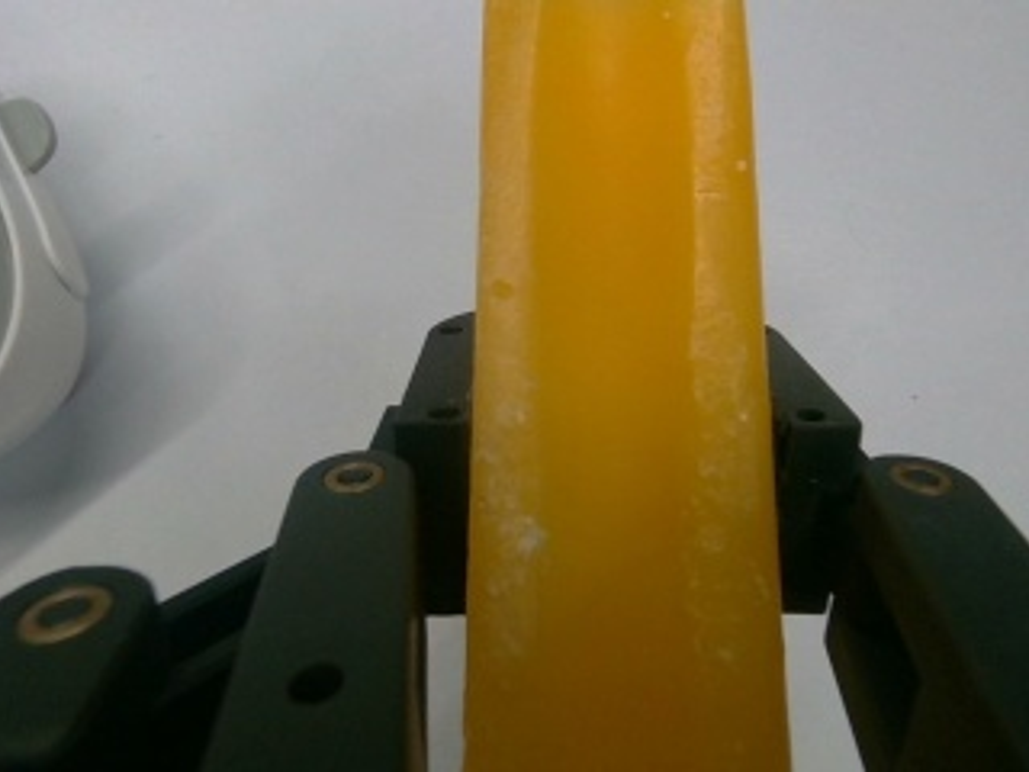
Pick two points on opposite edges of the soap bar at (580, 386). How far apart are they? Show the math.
Real size ≈ 3.1 cm
Edge pixels: (474, 386), (763, 386)
Size in pixels = 763 - 474 = 289 px
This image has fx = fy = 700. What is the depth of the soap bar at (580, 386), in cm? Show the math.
Depth = focal length × real size / size in pixels = 700 × 3.1 / 289 = 7.5 cm
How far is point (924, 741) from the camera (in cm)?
6.0
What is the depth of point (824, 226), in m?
0.225
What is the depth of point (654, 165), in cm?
7.9
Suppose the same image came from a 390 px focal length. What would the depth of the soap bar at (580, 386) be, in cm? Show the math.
Depth = focal length × real size / size in pixels = 390 × 3.1 / 289 = 4.2 cm
